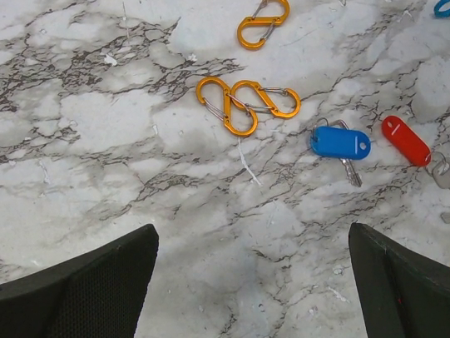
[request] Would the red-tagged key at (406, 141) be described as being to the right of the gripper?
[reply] yes
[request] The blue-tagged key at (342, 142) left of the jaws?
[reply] no
